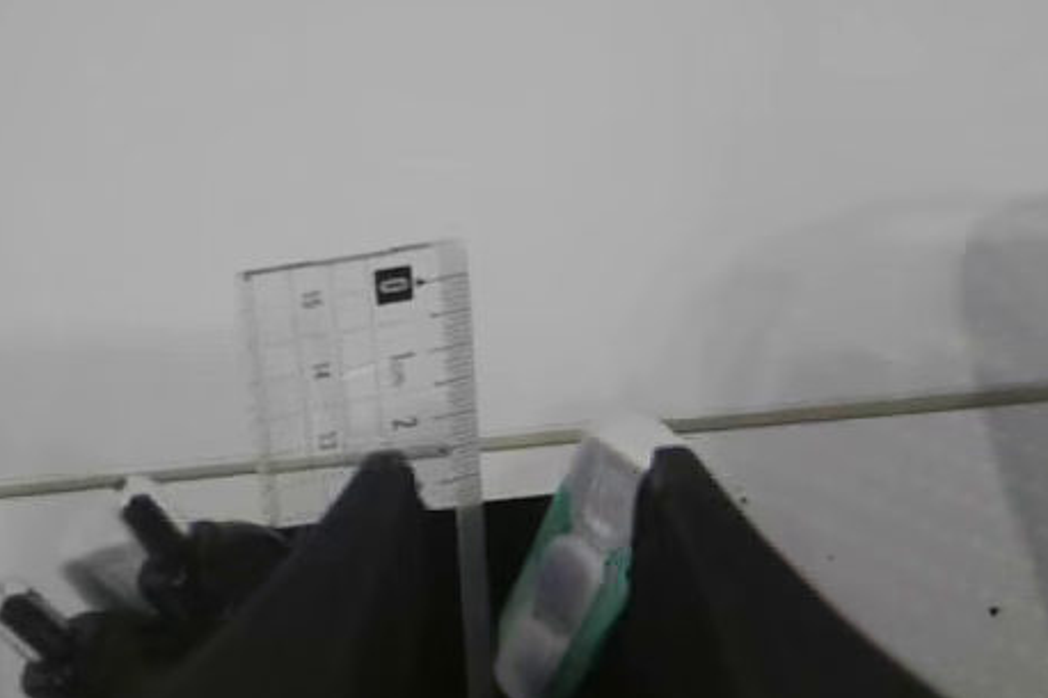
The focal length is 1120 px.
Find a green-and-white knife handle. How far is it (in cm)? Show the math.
Location: (561, 587)
Endpoints: (522, 572), (616, 614)
Apparent span = √((616 - 522)² + (614 - 572)²) = 103 px
Actual span ≈ 1.4 cm
Distance from the camera = focal length × actual span / apparent span = 1120 × 1.4 / 103 = 15.2 cm
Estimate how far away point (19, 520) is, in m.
0.264
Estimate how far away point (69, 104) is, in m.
0.351
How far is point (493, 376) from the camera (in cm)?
28.9
